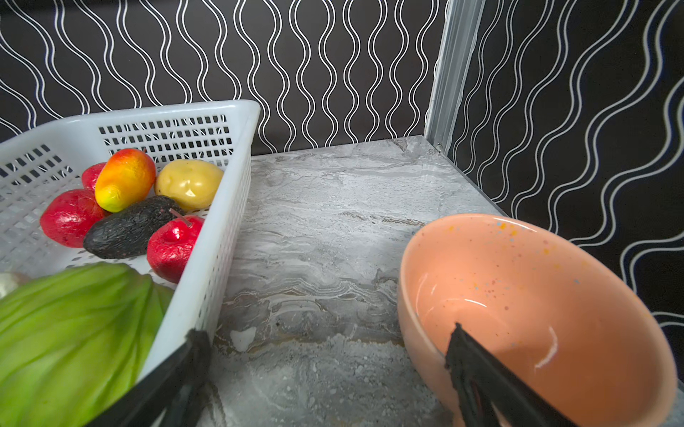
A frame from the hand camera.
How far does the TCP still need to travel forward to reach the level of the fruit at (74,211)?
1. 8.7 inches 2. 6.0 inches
2
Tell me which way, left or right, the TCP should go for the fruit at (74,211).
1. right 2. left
2
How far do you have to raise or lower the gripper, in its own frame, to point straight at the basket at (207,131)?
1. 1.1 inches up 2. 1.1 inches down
1
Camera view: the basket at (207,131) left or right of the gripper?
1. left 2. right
1
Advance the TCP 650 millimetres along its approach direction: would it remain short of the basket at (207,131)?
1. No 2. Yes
1
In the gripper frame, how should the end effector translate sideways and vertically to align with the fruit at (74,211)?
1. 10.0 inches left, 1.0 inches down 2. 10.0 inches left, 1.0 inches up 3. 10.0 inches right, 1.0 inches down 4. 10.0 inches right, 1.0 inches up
1
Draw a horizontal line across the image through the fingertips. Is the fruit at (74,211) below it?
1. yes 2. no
2
